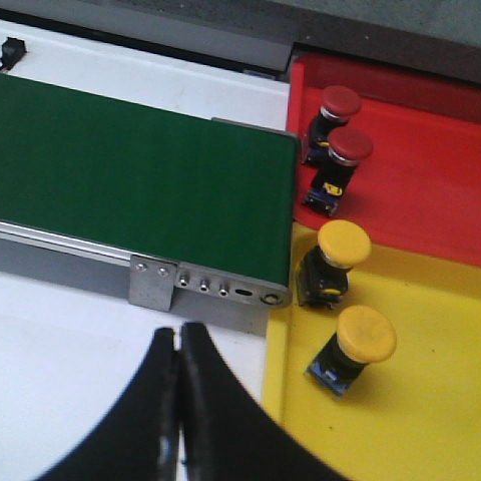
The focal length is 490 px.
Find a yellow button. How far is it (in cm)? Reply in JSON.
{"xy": [367, 340], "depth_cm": 30.6}
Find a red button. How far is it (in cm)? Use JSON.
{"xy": [341, 100], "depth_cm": 44.3}
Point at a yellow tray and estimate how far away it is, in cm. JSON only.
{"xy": [418, 416], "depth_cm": 35.6}
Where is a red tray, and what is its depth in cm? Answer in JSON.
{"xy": [423, 195], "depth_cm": 48.5}
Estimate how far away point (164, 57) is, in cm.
58.6
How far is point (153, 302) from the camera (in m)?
0.379
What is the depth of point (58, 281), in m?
0.396
